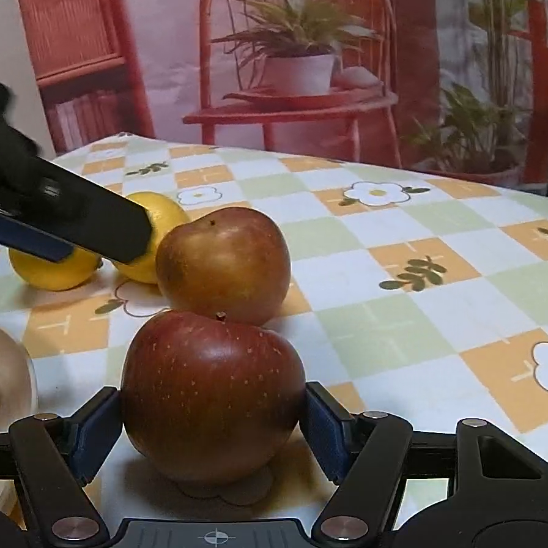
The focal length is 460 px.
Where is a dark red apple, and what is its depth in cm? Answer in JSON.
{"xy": [209, 391], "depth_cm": 11.5}
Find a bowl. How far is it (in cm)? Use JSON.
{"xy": [5, 377], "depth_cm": 20.8}
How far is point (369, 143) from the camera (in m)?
0.921
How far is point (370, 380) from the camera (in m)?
0.189
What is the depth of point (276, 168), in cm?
44.0
